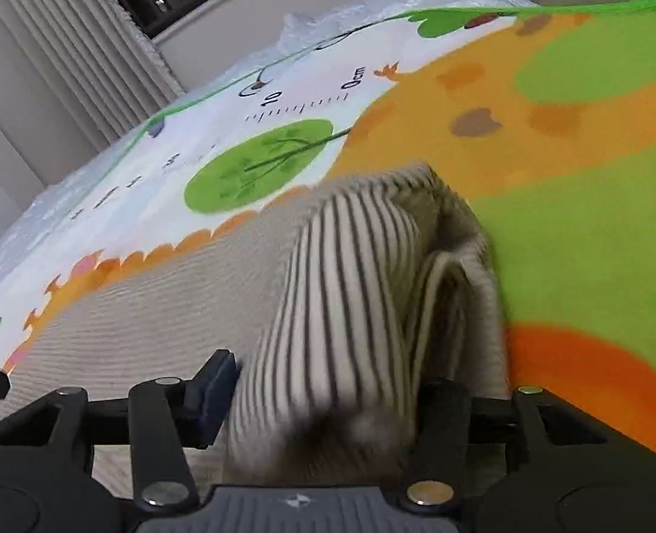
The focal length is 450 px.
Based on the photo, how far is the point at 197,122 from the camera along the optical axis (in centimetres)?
68.9

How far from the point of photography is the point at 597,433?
0.07m

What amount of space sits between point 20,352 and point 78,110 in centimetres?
219.9

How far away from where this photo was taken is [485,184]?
212 mm

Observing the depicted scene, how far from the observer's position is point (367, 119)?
1.133 feet

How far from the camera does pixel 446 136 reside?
0.863 feet

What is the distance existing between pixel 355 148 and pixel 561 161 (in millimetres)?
156

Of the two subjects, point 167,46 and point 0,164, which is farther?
point 167,46

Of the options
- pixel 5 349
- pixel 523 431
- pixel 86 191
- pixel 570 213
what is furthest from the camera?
pixel 86 191

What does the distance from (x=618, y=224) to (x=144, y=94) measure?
2.31 metres

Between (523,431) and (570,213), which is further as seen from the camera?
(570,213)

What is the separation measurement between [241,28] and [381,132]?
194.6cm

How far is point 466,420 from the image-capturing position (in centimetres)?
8.0

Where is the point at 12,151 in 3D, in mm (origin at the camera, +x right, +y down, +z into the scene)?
(-1529, -556, 1742)

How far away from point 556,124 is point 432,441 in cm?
20.7

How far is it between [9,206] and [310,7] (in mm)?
1674

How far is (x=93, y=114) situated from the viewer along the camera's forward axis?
2.08m

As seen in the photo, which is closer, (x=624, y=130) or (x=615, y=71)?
(x=624, y=130)

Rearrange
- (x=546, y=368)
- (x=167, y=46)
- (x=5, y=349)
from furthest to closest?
(x=167, y=46) → (x=5, y=349) → (x=546, y=368)

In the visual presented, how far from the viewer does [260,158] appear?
0.41 meters

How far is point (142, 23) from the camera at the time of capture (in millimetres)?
1944

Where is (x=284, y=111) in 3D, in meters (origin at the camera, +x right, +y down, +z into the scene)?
(-0.046, -0.166, 0.462)

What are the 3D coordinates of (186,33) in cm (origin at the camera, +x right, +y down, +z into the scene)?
(-68.5, -115.2, 193.2)
